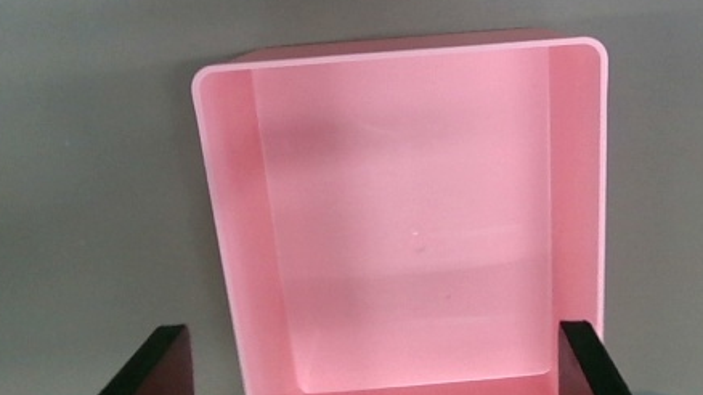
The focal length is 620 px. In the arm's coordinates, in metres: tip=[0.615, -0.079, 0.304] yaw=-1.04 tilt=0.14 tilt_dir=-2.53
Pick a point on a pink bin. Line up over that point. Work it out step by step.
Pink bin: pixel (406, 188)
Going straight down, the gripper lands at: (392, 82)
Offset right in the image: about 0.010 m
Offset up in the image: about -0.084 m
Image right, in the arm's axes = (cos(yaw), sin(yaw)) = (cos(-1.04), sin(-1.04)) = (0.506, -0.862)
Image up, in the arm's axes = (-sin(yaw), cos(yaw)) = (0.862, 0.506)
Move = offset right * image right + offset up * image up = 0.010 * (0.506, -0.862) + (-0.084) * (0.862, 0.506) = (-0.067, -0.051) m
Goal = tip + move = (0.615, -0.079) + (-0.067, -0.051) = (0.548, -0.130) m
Distance to move = sqrt((-0.067)^2 + (-0.051)^2) = 0.084 m
Lined up before moving (within 0.02 m)? 0.084 >= 0.02, so no
